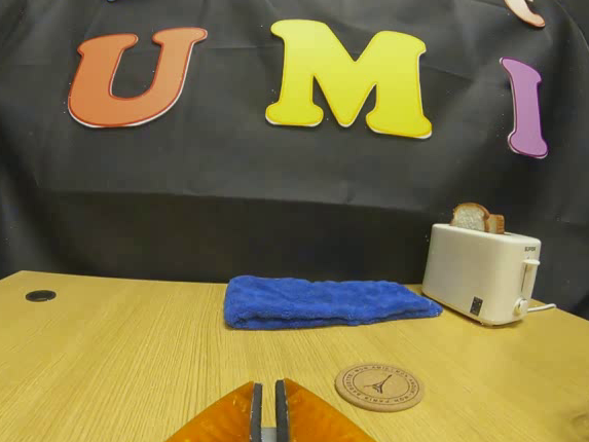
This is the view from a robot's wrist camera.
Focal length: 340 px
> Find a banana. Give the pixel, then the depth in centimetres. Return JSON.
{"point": null, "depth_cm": null}
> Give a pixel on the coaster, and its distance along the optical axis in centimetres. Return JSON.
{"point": [379, 387], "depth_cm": 26.7}
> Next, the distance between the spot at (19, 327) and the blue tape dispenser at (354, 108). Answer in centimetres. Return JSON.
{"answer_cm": null}
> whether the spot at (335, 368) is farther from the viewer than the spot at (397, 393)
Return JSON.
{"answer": true}
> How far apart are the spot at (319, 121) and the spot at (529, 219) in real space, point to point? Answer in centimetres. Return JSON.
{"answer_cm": 55.4}
